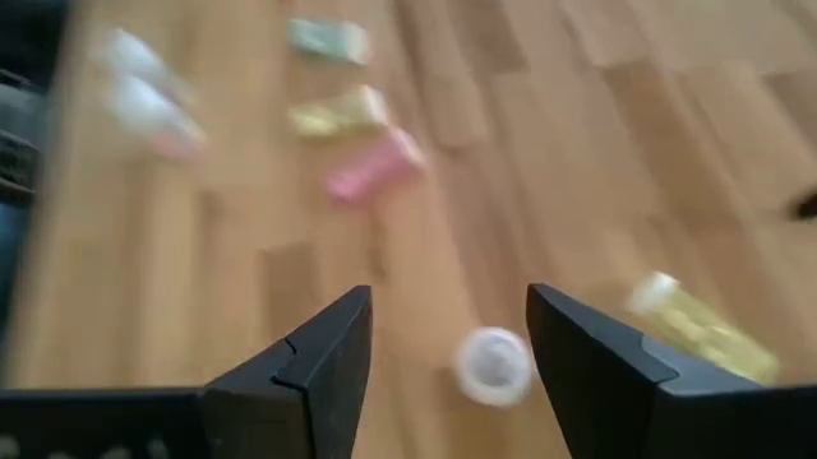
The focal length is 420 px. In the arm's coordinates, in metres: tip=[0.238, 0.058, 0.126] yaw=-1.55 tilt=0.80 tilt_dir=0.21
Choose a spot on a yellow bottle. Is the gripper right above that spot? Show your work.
Yellow bottle: at (693, 329)
Going straight down, the gripper lands at: (483, 361)
Gap right in the image ≈ 0.114 m
Gap up in the image ≈ 0.014 m
Image right, in the arm's axes = (cos(yaw), sin(yaw)) = (cos(-1.55), sin(-1.55)) = (0.021, -1.000)
Image up, in the arm's axes = (-sin(yaw), cos(yaw)) = (1.000, 0.021)
Move = gap right × image right + gap up × image up = 0.114 × (0.021, -1.000) + 0.014 × (1.000, 0.021) = (0.016, -0.114) m
New position = tip + move = (0.238, 0.058) + (0.016, -0.114) = (0.254, -0.056) m
Distance to move = √(0.016² + (-0.114)²) = 0.115 m
Lined up (within 0.02 m)? 0.115 ≥ 0.02, so no
